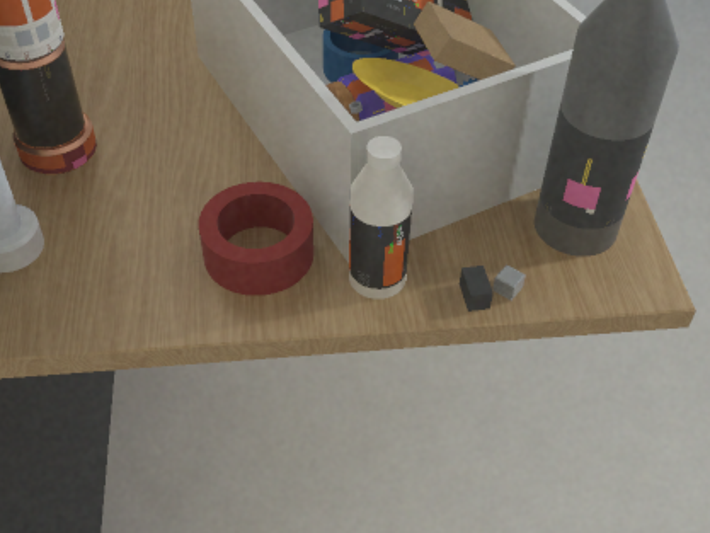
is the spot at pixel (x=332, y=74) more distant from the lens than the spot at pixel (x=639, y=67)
yep

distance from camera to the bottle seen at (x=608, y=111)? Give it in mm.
811

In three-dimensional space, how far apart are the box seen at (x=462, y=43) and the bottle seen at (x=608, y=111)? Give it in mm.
175

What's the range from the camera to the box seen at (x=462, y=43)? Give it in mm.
910

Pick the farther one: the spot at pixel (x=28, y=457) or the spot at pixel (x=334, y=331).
spot at pixel (x=28, y=457)

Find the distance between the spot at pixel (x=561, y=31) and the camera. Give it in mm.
964

